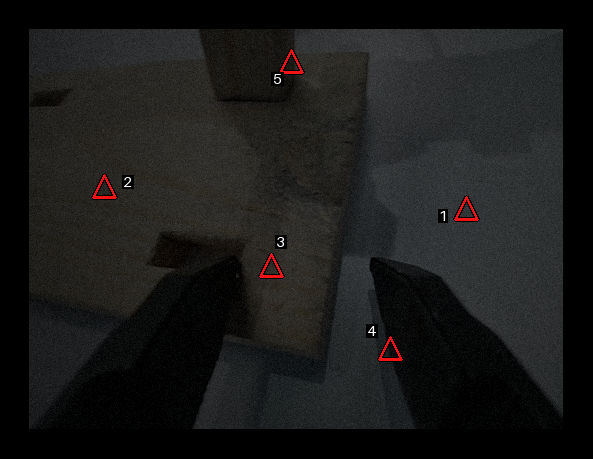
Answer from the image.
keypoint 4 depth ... 81 millimeters
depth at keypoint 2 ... 118 millimeters
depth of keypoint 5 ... 129 millimeters
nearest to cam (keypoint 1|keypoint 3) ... keypoint 3
